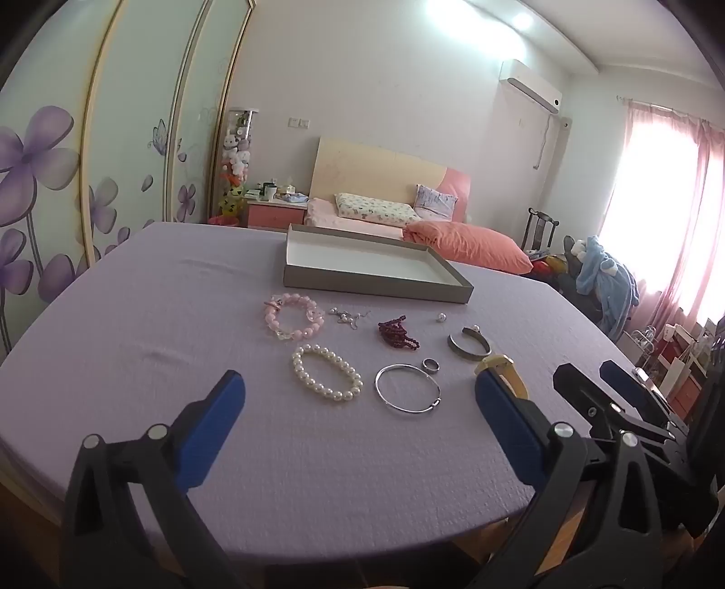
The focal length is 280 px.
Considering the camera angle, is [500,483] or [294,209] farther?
[294,209]

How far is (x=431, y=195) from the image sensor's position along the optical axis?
231.7cm

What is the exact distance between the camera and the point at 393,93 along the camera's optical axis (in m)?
1.96

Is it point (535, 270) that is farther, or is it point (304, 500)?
point (535, 270)

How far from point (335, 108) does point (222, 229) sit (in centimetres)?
202.1

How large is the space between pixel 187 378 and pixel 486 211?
10.103 feet

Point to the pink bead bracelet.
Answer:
(295, 323)

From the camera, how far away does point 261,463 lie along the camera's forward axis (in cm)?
16.9

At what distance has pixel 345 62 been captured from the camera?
174.3 cm

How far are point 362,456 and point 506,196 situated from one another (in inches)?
125.35

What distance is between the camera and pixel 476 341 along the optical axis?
1.268 feet

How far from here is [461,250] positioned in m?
1.39

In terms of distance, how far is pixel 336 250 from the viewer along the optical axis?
56.5 cm

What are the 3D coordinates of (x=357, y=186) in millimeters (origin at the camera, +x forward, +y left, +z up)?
(2274, 34, 943)

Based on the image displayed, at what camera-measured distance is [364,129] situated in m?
2.10

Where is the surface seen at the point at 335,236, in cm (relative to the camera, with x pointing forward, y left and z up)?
(58.9, 5.7, 12.8)

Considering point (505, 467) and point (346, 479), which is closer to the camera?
point (346, 479)

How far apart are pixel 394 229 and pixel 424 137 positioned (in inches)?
40.78
